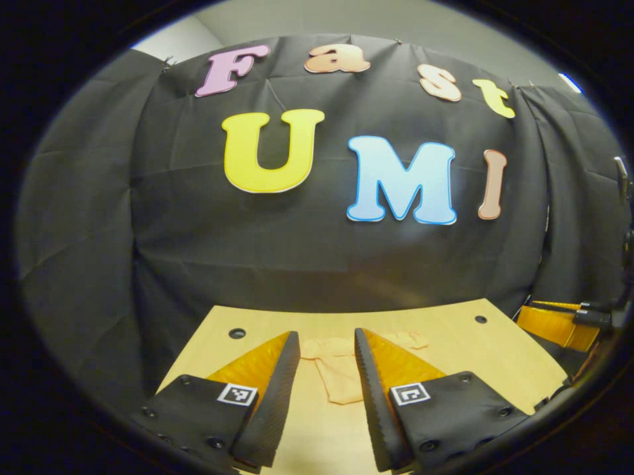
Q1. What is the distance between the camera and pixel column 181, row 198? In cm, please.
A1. 75.1 cm

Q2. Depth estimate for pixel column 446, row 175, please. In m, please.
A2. 0.724 m

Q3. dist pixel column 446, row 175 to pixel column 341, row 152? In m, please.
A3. 0.447 m

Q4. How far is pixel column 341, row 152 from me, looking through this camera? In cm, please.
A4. 72.5 cm

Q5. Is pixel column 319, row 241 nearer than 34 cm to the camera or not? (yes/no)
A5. no

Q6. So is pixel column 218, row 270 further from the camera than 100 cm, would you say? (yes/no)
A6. no

